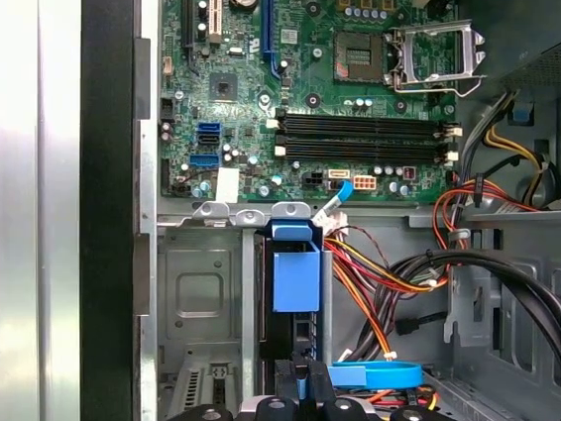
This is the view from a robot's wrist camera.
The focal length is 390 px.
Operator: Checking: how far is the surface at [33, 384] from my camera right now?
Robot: 30.1 centimeters or so.
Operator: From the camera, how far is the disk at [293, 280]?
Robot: Maybe 17.2 centimeters.
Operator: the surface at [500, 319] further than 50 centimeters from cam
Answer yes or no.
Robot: no
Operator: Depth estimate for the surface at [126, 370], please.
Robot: It's about 14.4 centimeters away.
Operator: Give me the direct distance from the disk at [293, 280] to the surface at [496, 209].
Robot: The distance is about 21.8 centimeters.
